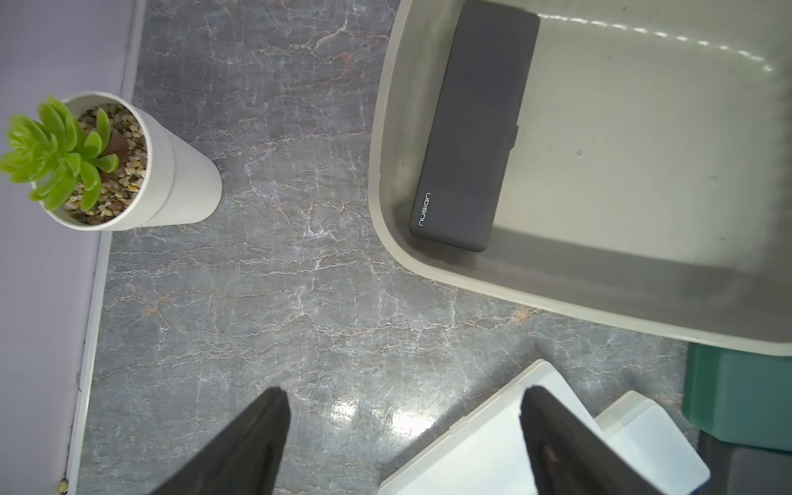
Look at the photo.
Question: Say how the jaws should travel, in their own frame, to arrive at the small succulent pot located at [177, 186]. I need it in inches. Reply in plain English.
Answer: Estimate: 6.9 inches to the left, 1.1 inches up and 6.0 inches forward.

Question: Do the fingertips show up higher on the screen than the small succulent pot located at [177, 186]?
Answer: No.

